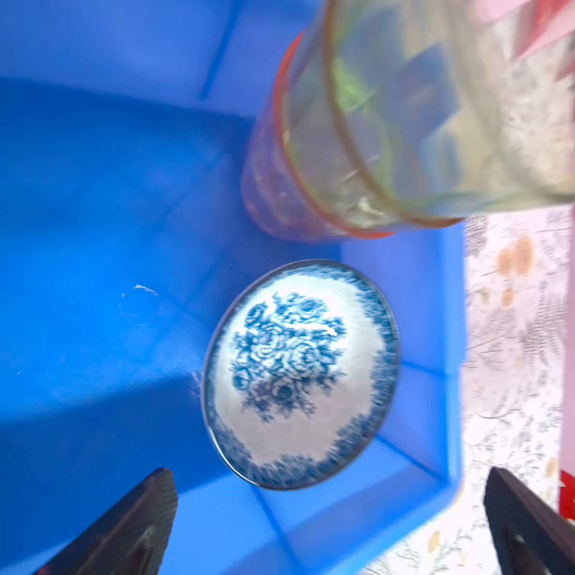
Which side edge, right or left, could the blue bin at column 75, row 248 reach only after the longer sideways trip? right
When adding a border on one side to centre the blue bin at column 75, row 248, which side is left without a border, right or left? right
